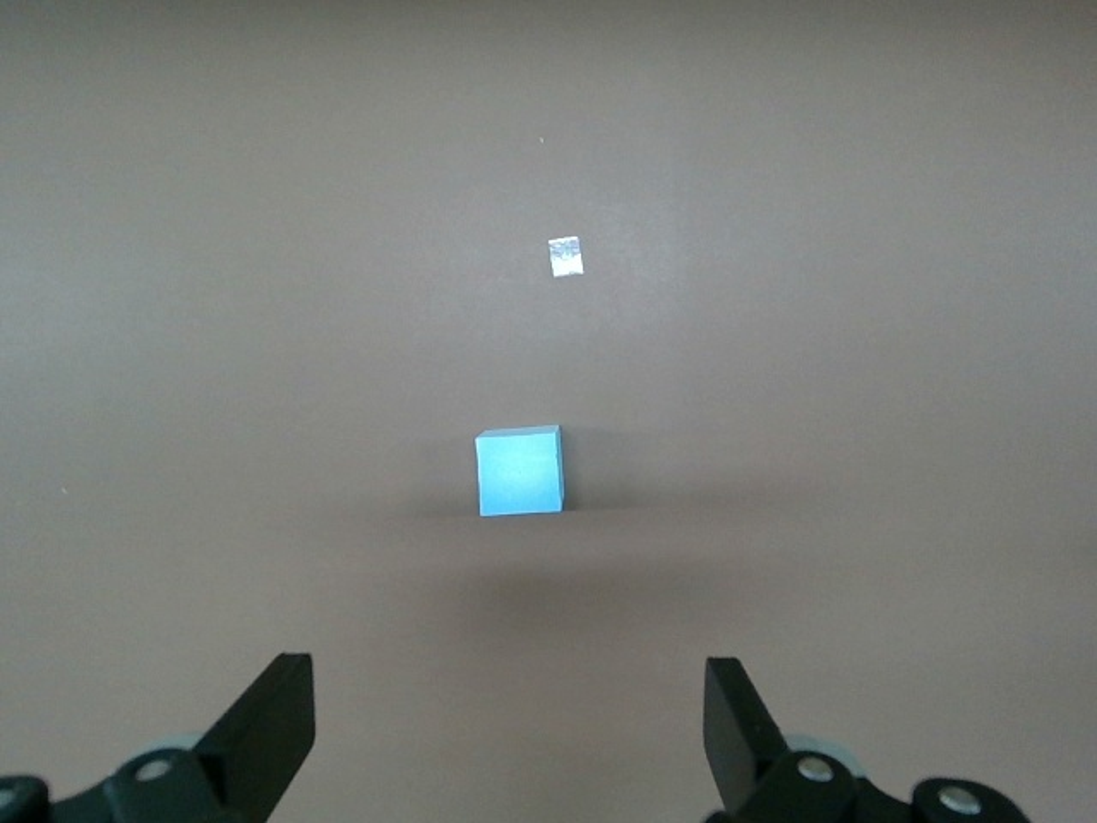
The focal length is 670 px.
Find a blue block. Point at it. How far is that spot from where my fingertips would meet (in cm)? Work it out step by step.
Where the fingertips would meet: pixel (512, 670), depth ≈ 16.4 cm
Blue block: pixel (520, 462), depth ≈ 49.0 cm
Forward = object depth − fingertip depth = 49.0 − 16.4 = 32.6 cm
Right of the fingertips ≈ -1.4 cm
Down from the fingertips ≈ -3.0 cm
Distance = √(forward² + right² + down²) = √(32.6² + (-1.4)² + (-3.0)²) = 32.8 cm
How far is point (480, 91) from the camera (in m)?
0.53
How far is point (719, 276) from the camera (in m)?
0.53
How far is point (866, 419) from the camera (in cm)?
54.0
